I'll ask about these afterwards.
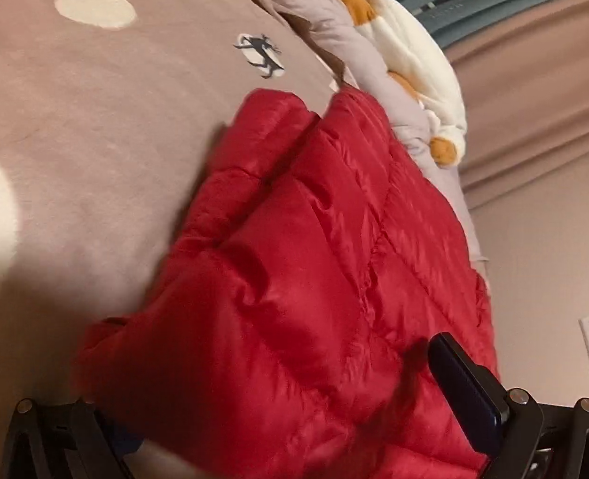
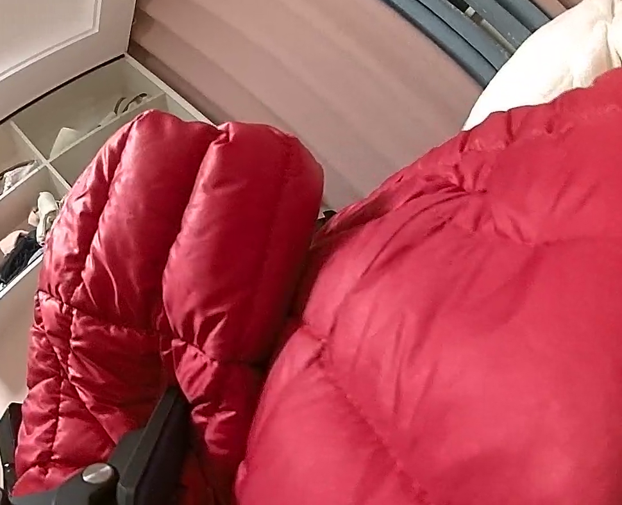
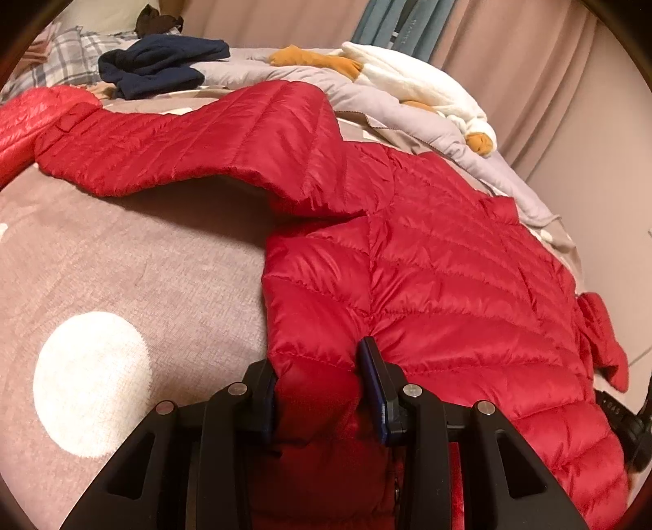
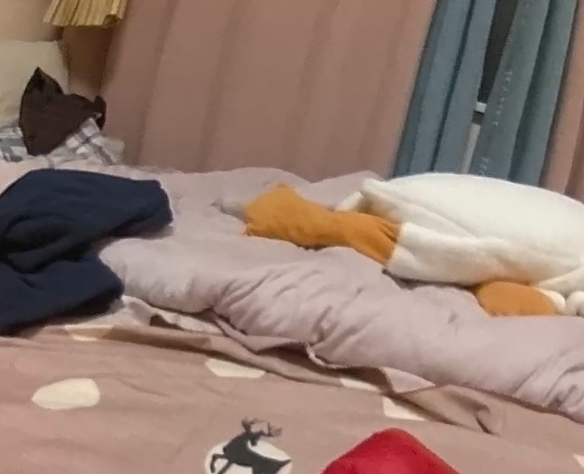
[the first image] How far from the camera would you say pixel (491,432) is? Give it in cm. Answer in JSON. {"result_cm": 5.3}
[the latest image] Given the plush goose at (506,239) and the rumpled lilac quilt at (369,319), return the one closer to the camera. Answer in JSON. {"result": "rumpled lilac quilt"}
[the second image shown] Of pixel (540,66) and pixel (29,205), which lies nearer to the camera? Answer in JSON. {"result": "pixel (540,66)"}
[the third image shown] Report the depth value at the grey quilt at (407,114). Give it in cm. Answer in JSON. {"result_cm": 36.2}
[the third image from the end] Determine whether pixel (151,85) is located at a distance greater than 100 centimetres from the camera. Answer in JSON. {"result": true}
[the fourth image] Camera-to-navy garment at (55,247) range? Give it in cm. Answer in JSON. {"result_cm": 60.6}
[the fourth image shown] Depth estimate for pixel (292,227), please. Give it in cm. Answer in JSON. {"result_cm": 75.9}
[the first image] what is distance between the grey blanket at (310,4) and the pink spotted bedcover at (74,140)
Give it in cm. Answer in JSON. {"result_cm": 44.1}
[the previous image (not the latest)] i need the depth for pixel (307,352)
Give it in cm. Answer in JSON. {"result_cm": 9.3}
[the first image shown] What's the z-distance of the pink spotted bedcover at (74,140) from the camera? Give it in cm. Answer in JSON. {"result_cm": 8.5}
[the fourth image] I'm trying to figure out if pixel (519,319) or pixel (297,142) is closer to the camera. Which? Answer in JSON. {"result": "pixel (519,319)"}
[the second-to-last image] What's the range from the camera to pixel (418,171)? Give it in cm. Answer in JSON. {"result_cm": 23.5}
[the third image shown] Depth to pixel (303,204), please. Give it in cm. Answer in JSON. {"result_cm": 11.9}
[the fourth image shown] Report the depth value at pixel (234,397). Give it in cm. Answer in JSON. {"result_cm": 42.9}
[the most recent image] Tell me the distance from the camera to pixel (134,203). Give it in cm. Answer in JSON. {"result_cm": 72.8}
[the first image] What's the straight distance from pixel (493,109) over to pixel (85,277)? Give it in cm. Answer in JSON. {"result_cm": 146.7}
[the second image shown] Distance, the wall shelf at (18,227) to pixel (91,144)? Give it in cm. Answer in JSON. {"result_cm": 52.4}
